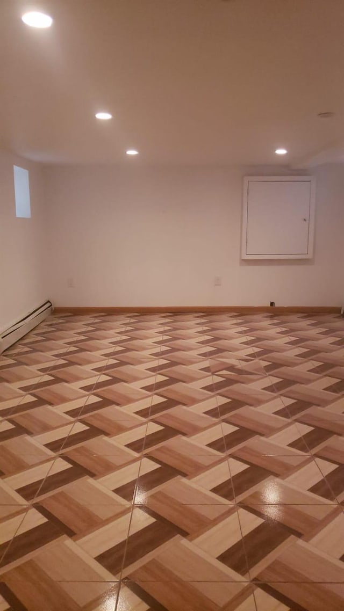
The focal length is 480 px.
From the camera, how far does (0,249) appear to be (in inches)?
196

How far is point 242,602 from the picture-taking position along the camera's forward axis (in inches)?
67.3

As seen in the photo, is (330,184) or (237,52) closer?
(237,52)

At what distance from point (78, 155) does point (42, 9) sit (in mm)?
3863

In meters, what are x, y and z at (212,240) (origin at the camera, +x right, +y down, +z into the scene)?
(0.58, -0.93, 6.92)

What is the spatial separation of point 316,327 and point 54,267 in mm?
3729

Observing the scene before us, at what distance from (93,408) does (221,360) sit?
1.58 meters

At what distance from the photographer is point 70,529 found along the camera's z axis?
2.11 m

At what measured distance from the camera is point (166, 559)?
6.31 feet

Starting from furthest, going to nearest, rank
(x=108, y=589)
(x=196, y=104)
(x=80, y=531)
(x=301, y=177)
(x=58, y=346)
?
(x=301, y=177), (x=58, y=346), (x=196, y=104), (x=80, y=531), (x=108, y=589)

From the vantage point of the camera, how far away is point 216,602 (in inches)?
67.5

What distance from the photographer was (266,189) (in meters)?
6.75

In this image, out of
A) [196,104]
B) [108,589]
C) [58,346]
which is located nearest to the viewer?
[108,589]

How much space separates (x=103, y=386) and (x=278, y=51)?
8.78 feet

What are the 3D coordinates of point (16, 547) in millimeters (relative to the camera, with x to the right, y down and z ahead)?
(-639, 1000, 1980)

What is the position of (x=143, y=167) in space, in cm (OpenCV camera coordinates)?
(-40, -194, 675)

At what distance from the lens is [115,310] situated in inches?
277

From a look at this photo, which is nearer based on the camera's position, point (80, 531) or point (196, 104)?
point (80, 531)

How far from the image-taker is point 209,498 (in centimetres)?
234

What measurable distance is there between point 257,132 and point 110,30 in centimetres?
242

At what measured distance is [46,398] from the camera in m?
3.63

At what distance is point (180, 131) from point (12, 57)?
201 cm

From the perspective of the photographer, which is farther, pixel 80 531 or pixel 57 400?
pixel 57 400
